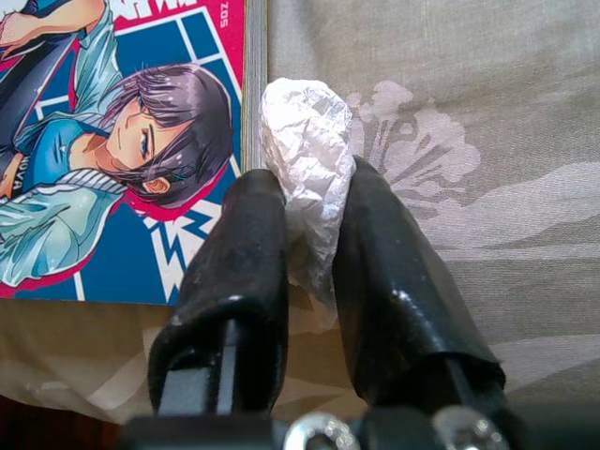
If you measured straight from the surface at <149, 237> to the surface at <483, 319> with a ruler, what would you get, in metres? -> 0.101 m
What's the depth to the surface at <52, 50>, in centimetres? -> 14.9 cm
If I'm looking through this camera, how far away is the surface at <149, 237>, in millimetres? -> 120 mm
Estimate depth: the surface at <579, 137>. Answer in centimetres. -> 9.3 cm
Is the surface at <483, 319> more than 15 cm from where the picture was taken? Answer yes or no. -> No
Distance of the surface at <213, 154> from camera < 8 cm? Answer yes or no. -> No
